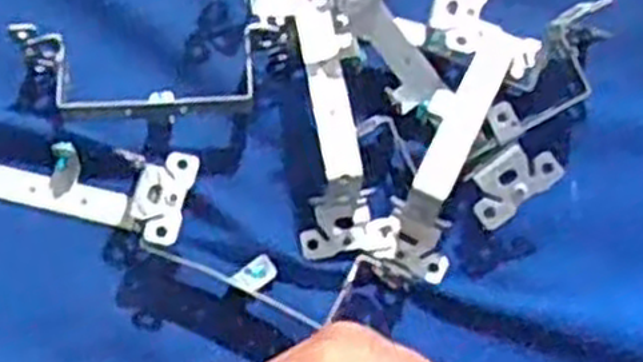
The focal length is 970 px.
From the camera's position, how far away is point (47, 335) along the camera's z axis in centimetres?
34.1

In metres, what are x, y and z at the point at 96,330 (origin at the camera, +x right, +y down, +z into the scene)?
(-0.079, 0.053, 0.341)

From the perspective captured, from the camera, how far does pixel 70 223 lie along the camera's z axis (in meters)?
0.356

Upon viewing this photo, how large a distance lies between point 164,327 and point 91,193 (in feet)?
0.193

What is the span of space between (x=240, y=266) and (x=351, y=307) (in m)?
0.042

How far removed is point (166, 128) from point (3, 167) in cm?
6.2

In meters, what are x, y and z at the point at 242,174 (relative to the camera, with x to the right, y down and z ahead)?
(-0.030, -0.002, 0.361)

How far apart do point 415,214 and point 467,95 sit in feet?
0.151

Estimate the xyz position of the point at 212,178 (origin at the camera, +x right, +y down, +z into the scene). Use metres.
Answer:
(-0.040, -0.001, 0.360)

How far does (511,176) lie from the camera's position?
34.2 centimetres

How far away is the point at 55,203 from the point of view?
14.07 inches

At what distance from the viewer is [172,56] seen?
14.84 inches

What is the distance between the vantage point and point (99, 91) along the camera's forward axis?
0.374 meters

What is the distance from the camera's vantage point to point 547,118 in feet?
1.194

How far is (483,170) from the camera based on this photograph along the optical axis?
1.129ft

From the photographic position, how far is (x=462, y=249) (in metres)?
0.352
